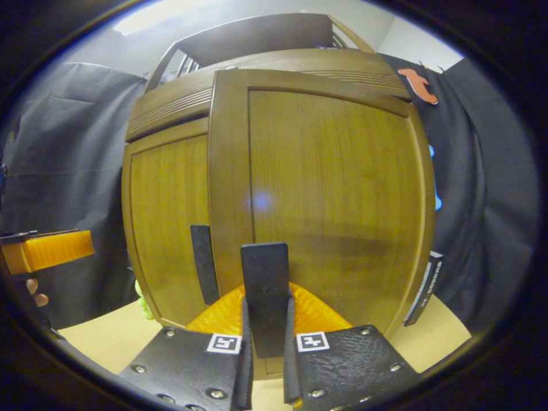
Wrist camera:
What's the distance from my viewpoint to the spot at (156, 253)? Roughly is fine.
The camera is separated from the spot at (156, 253) by 30 centimetres.
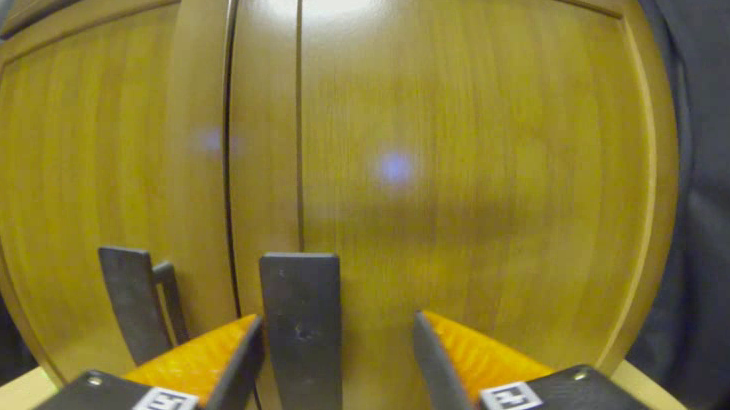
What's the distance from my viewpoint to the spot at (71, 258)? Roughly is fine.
The camera is separated from the spot at (71, 258) by 17 centimetres.
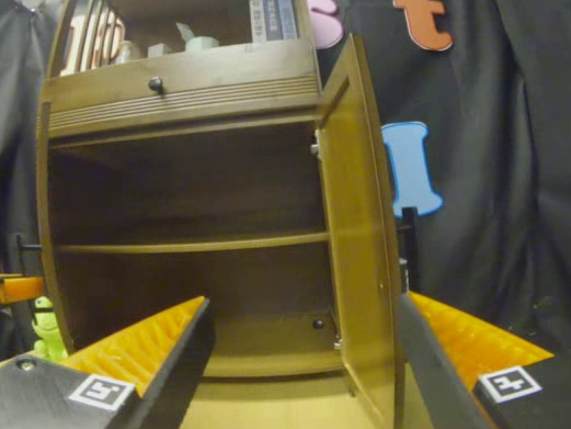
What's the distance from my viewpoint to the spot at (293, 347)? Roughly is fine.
The camera is separated from the spot at (293, 347) by 75 centimetres.
